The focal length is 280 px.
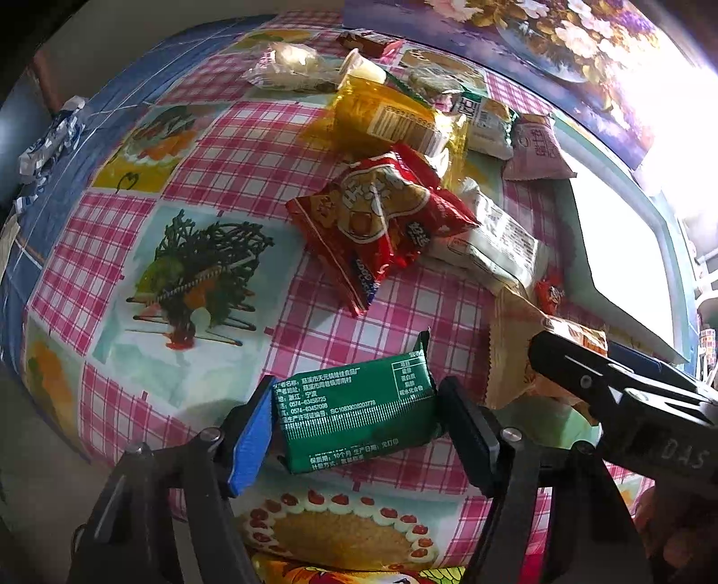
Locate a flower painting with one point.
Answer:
(561, 45)

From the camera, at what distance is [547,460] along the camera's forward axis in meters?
0.061

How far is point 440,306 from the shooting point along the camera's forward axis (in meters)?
0.150

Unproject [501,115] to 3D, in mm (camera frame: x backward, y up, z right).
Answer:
(-164, 161, 119)

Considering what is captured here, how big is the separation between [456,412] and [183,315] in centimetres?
14.4

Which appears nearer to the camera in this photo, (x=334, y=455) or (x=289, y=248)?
(x=334, y=455)

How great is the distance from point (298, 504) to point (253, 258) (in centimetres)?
13.3

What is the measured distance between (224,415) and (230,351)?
0.033m

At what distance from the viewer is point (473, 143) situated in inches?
6.81

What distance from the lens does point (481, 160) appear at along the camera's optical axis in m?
0.189

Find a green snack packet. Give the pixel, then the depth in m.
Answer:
(355, 413), 0.104 m

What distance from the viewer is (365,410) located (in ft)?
0.344

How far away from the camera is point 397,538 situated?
107 mm

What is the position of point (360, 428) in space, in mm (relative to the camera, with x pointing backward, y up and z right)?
(-102, -47, 1)

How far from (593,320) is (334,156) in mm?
237

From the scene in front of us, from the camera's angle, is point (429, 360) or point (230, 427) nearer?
point (230, 427)

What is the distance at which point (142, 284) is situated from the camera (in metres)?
0.133

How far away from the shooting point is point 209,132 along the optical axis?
6.70 inches

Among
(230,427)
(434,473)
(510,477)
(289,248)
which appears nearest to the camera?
(510,477)

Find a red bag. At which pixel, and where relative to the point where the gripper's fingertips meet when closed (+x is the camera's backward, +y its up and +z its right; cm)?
(377, 216), offset (1.1, 7.7, 0.9)
